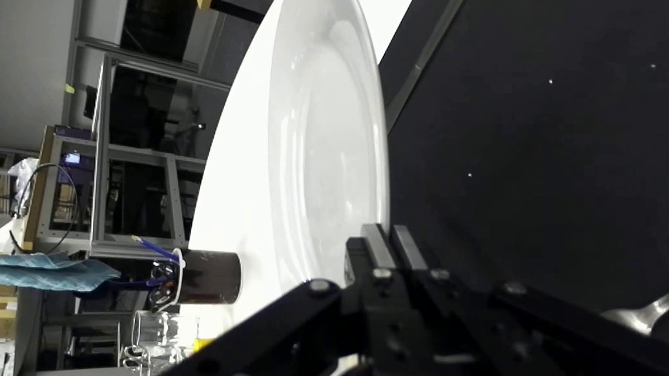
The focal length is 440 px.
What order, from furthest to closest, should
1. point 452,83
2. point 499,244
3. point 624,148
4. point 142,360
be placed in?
point 142,360, point 452,83, point 499,244, point 624,148

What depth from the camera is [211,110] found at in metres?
3.617

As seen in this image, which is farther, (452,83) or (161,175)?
(161,175)

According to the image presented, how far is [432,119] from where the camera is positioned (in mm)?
373

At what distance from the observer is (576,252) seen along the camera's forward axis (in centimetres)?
26.0

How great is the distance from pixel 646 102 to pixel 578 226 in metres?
0.072

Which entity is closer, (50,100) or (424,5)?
(424,5)

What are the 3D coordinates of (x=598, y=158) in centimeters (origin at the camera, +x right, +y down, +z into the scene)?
(14.5, -1.6, 25.9)

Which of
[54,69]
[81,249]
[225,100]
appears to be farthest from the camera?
[54,69]

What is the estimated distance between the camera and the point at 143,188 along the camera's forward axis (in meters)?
2.623

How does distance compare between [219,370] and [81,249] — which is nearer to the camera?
[219,370]

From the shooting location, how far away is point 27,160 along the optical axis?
2256 millimetres

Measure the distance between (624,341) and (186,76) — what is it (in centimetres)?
268.4

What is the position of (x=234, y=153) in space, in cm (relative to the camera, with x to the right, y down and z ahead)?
(-18.5, -6.3, 80.4)

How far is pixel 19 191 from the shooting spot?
219.7cm

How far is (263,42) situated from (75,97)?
382.9cm

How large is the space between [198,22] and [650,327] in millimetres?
4266

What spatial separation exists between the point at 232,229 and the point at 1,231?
1.910 m

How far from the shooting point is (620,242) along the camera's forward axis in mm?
243

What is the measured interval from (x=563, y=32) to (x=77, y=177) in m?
3.562

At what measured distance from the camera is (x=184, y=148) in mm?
3929

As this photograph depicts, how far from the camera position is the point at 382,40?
0.450 m

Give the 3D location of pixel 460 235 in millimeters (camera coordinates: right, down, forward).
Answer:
(91, 35, 331)
